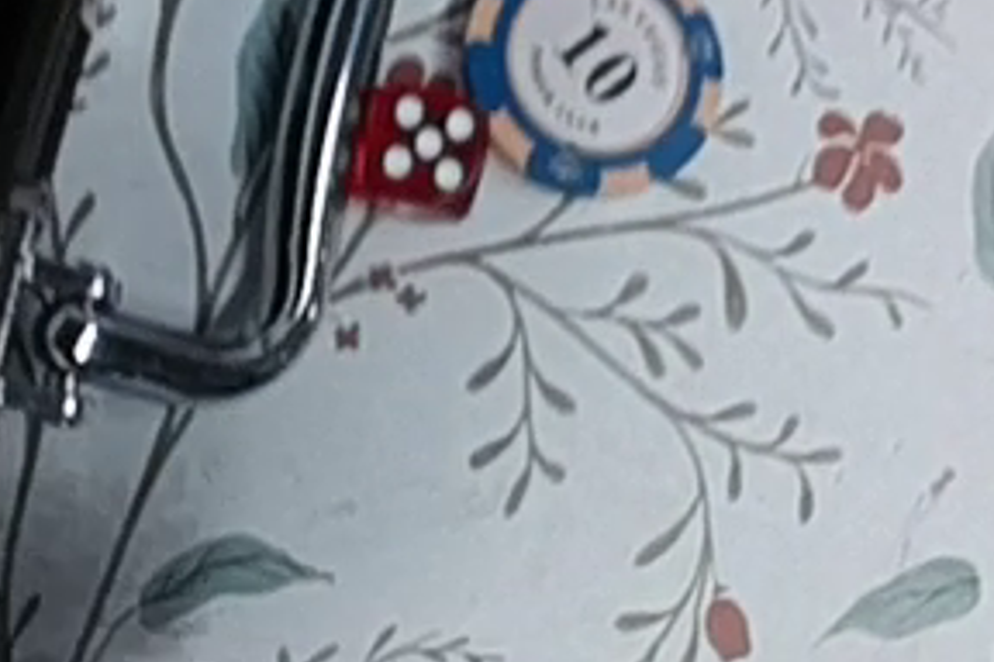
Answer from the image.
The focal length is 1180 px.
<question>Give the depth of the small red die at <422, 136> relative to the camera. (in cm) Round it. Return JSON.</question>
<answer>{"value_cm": 17}</answer>
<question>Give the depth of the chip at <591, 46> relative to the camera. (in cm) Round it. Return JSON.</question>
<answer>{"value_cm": 17}</answer>
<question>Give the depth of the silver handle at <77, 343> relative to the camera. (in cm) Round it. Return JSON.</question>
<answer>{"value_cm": 15}</answer>
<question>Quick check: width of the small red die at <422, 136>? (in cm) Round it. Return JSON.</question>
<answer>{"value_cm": 2}</answer>
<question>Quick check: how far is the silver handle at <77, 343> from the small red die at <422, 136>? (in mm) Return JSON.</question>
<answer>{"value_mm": 57}</answer>
